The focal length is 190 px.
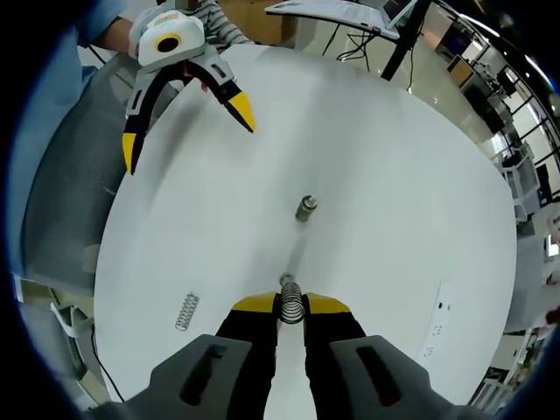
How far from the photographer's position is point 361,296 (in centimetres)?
20.9

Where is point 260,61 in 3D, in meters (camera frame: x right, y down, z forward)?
(-0.060, -0.342, 0.307)

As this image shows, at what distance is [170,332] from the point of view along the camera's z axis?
175mm

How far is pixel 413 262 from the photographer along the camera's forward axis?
0.23 m

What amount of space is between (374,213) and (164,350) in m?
0.36

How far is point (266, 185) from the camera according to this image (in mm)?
235

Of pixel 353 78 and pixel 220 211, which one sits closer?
pixel 220 211

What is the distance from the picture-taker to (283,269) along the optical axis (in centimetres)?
21.1

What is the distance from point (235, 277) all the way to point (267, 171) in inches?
5.55

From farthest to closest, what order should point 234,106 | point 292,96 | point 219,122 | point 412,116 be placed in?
point 412,116
point 292,96
point 219,122
point 234,106

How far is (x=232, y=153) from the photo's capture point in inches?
9.56

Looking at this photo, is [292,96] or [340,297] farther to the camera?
[292,96]

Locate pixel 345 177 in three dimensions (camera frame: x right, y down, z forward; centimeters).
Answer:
(8.1, -5.3, 24.7)

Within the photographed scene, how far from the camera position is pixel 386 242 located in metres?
0.23

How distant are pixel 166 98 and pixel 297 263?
0.39 meters

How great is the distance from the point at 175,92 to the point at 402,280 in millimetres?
533

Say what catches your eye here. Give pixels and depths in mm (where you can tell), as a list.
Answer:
- white power strip [442,328]
- spring [291,303]: 108 mm

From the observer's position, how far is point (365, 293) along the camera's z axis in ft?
0.69
